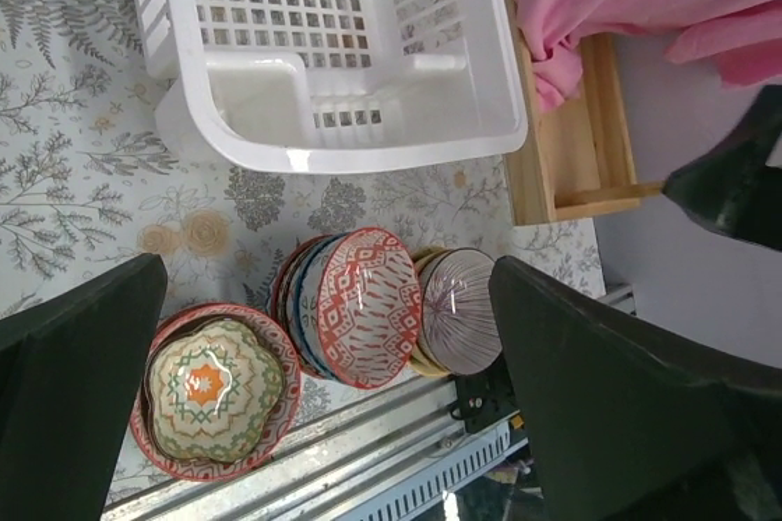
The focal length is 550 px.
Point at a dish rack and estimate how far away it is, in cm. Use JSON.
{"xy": [321, 7], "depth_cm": 53.6}
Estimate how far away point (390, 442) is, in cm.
53.5
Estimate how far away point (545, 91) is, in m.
0.73
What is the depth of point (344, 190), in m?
0.54
